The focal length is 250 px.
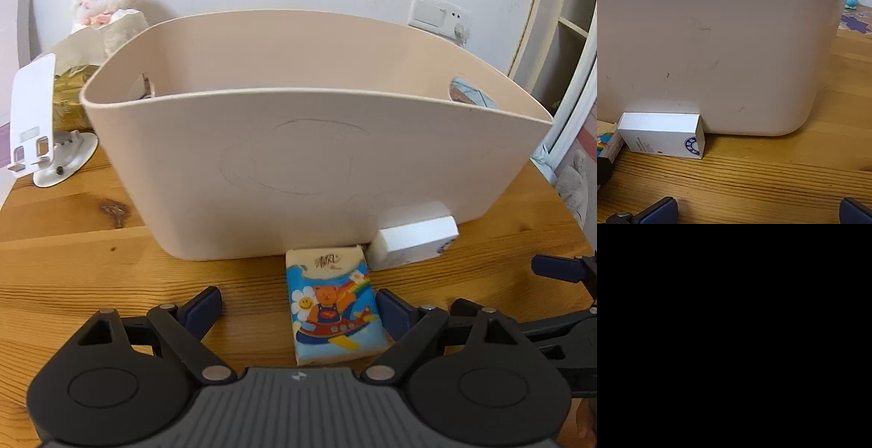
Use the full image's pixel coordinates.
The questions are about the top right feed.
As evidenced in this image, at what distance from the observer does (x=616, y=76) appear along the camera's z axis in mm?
150

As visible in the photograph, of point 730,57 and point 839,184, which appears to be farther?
point 839,184

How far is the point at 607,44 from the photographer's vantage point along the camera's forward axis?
0.13 metres

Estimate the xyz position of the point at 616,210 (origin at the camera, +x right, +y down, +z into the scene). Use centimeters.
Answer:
(-8.3, 6.4, 15.0)

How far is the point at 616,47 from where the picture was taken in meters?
0.13

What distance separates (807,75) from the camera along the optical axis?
0.482 ft

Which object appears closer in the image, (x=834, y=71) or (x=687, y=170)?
(x=687, y=170)

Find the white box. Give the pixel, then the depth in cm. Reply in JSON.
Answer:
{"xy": [662, 137], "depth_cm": 16.7}

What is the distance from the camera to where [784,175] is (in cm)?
17.1

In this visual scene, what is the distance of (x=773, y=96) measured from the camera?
0.511 ft

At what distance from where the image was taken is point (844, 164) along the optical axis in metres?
0.18

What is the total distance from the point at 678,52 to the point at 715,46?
2.1 cm

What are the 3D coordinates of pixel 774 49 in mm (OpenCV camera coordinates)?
(20, -33, 130)

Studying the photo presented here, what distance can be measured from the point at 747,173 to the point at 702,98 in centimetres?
6.0

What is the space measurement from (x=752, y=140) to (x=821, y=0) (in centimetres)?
11.8

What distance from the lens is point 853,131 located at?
20.2cm

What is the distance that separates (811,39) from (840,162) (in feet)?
0.33

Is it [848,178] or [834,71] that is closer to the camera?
[848,178]
